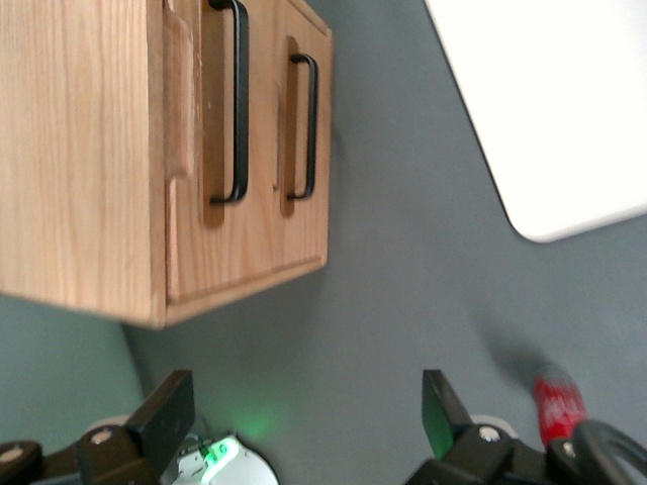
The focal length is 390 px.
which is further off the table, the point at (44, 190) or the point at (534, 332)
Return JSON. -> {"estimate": "point at (44, 190)"}
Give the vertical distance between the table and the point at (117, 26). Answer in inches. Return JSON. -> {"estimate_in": 13.3}
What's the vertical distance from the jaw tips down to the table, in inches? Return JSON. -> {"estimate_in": 16.1}
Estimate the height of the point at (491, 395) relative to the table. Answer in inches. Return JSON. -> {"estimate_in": 0.0}
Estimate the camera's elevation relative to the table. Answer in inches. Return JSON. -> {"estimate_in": 21.2}
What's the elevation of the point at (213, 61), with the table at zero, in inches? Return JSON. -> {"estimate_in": 10.9}
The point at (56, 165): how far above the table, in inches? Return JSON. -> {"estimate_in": 13.2}
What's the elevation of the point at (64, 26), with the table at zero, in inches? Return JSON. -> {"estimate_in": 13.2}
